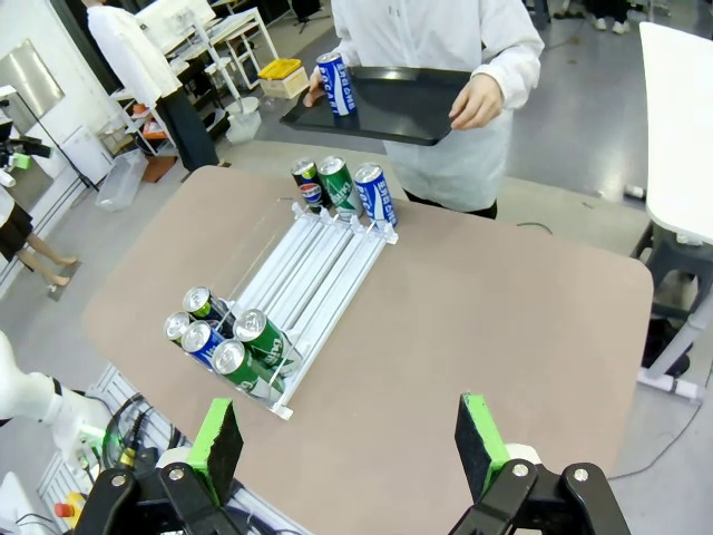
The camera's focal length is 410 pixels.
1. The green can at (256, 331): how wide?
It's about 2.0 inches across.
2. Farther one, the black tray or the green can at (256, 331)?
The more distant is the black tray.
